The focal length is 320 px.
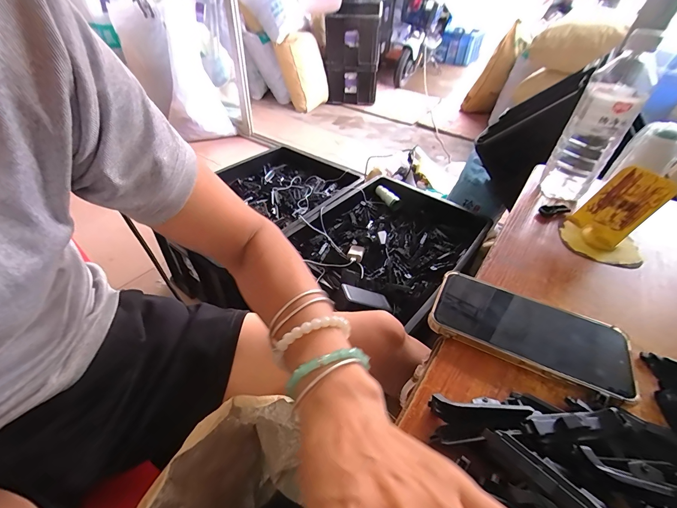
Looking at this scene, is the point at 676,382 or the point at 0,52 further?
the point at 676,382

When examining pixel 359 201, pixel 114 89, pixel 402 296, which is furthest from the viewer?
pixel 359 201

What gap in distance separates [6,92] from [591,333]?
0.437m

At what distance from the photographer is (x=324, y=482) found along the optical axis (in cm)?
14.4

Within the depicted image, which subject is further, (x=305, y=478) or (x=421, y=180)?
(x=421, y=180)

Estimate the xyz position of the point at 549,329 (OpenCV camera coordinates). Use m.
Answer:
(0.198, 0.071, 0.299)

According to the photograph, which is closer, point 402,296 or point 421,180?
point 402,296

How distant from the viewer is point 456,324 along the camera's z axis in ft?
0.984

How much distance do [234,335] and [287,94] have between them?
2.539 metres

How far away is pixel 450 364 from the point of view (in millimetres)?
282

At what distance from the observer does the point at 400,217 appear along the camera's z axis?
1.042 meters

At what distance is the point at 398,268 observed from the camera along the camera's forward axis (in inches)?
33.77

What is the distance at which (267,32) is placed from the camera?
2.347m

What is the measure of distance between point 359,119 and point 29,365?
2430 mm

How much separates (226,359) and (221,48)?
236.9 cm

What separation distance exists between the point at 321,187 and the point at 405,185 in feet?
0.956

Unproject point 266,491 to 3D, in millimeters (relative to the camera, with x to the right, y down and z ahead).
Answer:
(-80, 261, 353)

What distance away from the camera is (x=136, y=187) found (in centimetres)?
21.9

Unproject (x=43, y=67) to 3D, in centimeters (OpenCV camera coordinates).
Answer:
(-13.9, -8.8, 15.1)

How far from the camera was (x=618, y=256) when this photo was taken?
405 mm

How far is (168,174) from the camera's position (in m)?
0.225

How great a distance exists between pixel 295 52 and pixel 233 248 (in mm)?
2555

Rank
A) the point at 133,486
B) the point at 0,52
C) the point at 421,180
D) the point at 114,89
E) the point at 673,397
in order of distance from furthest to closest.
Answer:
1. the point at 421,180
2. the point at 133,486
3. the point at 673,397
4. the point at 114,89
5. the point at 0,52
